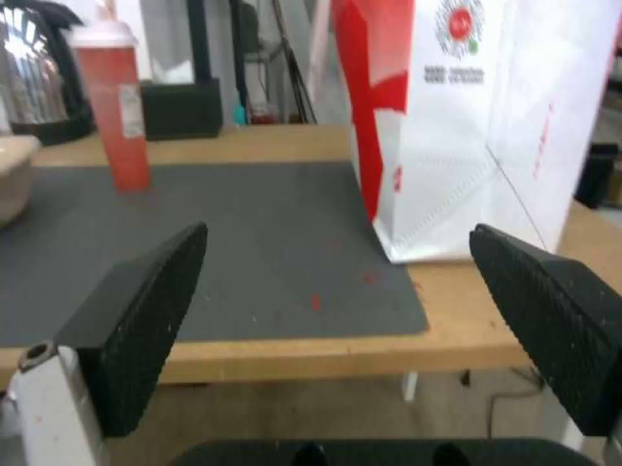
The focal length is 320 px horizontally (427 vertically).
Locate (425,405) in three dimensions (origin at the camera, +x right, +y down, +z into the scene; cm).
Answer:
(42.6, 49.0, 117.1)

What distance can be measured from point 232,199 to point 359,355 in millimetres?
317

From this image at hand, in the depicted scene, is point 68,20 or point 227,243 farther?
point 68,20

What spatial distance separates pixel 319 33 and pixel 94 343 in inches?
14.16

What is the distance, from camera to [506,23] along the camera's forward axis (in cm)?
29.0

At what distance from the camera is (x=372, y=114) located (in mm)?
350

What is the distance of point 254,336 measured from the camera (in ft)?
0.95

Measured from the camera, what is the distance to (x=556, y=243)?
0.36 metres

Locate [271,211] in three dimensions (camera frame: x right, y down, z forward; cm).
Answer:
(-6.0, -2.2, 48.2)

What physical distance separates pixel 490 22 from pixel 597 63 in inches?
4.17

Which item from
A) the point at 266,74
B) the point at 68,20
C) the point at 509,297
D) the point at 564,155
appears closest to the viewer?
the point at 509,297

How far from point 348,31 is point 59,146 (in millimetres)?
752

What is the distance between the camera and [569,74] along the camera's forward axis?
0.975 ft

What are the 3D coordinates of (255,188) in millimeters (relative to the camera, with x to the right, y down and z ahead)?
(-97, -56, 554)

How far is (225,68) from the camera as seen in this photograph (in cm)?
131.0

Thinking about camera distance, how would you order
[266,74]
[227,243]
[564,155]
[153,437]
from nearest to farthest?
[564,155] → [227,243] → [153,437] → [266,74]

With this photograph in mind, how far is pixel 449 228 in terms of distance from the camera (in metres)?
0.35

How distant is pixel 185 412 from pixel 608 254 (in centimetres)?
118.4

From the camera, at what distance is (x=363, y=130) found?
37.4 centimetres

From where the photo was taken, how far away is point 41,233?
43.0 cm

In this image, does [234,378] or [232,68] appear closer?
[234,378]

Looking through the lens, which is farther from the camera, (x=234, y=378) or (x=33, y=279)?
(x=33, y=279)

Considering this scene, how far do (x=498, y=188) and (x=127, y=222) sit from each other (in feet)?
1.58
